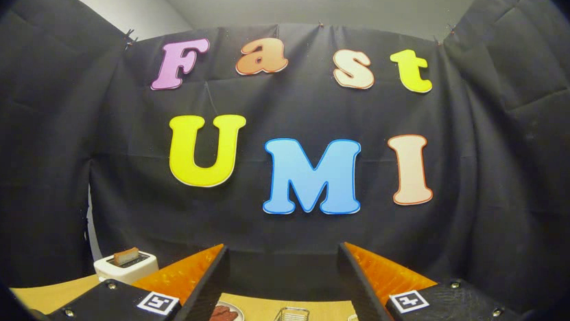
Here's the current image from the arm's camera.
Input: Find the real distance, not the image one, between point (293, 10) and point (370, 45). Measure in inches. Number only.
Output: 65.8
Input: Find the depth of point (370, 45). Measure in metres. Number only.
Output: 0.888
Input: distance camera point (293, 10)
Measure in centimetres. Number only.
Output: 194.7
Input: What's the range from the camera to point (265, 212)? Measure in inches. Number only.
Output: 29.2
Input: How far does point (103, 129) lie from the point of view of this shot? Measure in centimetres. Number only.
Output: 85.9
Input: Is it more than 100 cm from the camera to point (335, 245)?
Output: no
